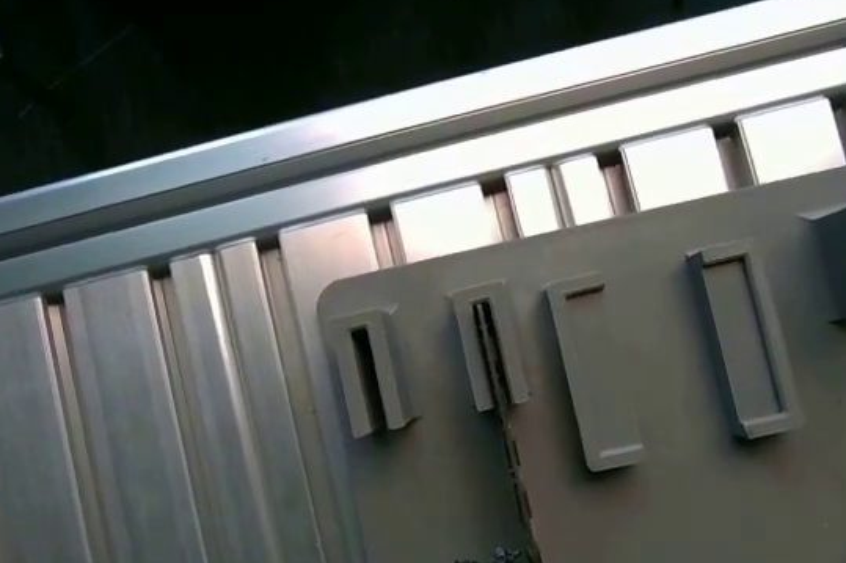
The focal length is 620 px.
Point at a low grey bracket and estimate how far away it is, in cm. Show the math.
Position in the image: (738, 303)
Edges: (722, 245), (770, 435)
Size in the image = sqrt((770 - 722)^2 + (435 - 245)^2) = 196 px
Actual size ≈ 5.8 cm
Depth = focal length * actual size / size in the image = 620 * 5.8 / 196 = 18.3 cm
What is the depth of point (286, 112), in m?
1.06
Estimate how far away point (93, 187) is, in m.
0.21
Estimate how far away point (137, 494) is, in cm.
20.7
